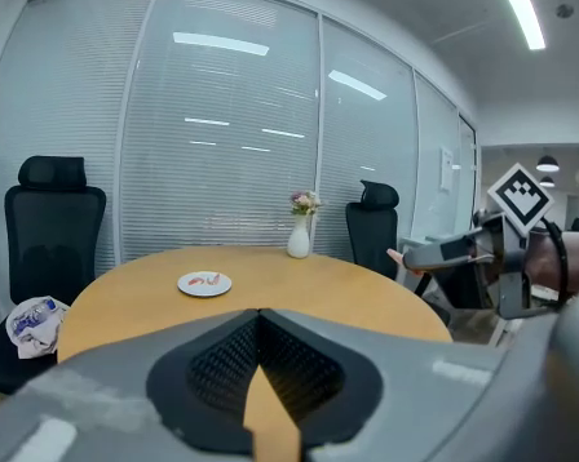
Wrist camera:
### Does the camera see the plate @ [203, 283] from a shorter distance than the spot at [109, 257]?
Yes

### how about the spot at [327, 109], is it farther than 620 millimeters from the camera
Yes

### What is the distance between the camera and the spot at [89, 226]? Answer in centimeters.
Around 57.9 centimeters.

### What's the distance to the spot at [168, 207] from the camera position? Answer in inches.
Maybe 32.6 inches.

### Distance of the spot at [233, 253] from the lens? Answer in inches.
The spot at [233, 253] sits about 33.4 inches away.

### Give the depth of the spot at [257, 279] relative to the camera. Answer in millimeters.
I'd estimate 623 millimeters.

